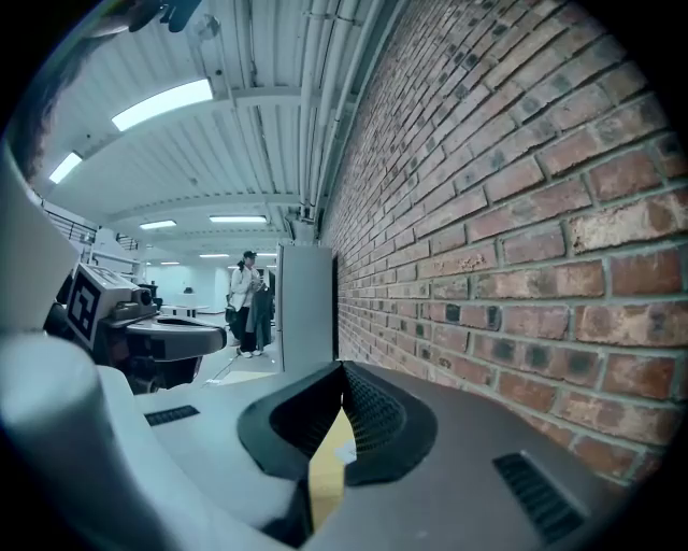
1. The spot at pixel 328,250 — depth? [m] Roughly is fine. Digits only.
1.64
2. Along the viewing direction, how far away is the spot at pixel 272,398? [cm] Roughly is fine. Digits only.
6
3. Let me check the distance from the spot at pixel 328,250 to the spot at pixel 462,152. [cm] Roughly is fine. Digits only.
144
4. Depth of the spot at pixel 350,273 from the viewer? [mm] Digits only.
1210
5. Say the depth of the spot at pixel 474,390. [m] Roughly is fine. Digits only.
0.25
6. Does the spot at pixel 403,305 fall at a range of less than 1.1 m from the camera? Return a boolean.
true
